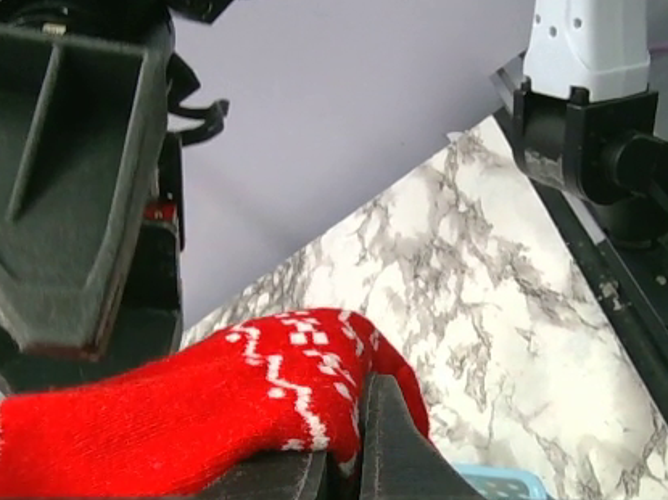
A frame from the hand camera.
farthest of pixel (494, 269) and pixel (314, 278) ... pixel (314, 278)
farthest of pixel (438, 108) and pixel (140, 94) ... pixel (438, 108)
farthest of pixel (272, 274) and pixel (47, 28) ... pixel (272, 274)
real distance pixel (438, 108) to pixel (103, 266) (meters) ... 0.646
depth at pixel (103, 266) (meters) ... 0.138
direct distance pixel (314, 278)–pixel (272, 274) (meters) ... 0.086
